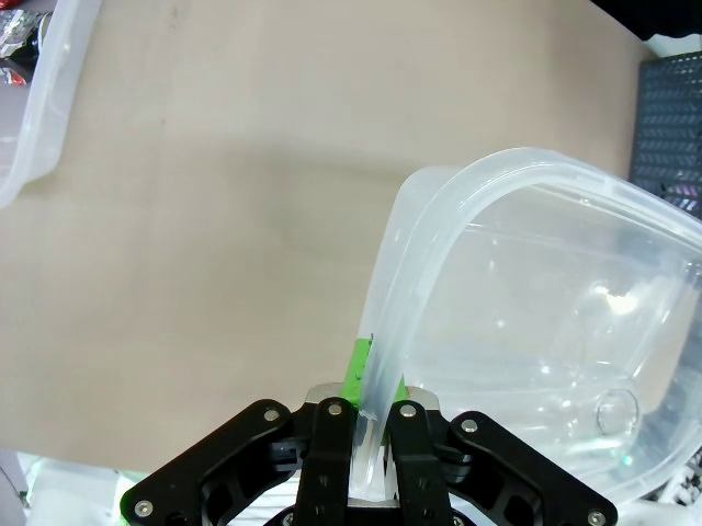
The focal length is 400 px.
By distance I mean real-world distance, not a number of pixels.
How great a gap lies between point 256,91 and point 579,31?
36.1cm

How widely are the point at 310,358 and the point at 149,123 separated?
0.822 feet

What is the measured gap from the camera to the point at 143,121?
0.275 metres

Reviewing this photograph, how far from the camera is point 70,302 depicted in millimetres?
271

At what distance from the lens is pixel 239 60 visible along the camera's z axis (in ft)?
0.972

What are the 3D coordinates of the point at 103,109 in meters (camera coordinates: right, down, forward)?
(-0.190, -0.130, 0.259)

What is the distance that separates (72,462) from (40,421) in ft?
0.167

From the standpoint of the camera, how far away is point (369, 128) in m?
0.343

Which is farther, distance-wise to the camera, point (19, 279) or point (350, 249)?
point (350, 249)

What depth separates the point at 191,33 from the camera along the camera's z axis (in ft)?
0.906

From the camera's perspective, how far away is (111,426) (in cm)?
29.4

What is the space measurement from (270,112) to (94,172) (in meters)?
0.154

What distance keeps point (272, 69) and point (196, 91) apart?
0.067 m

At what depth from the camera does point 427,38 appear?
31.1 cm

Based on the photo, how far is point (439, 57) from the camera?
322 millimetres

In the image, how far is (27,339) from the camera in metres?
0.256

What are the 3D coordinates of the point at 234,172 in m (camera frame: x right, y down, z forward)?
(-0.089, -0.082, 0.313)

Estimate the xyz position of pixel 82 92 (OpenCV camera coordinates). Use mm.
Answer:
(-209, -144, 249)

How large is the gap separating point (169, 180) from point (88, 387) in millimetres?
190
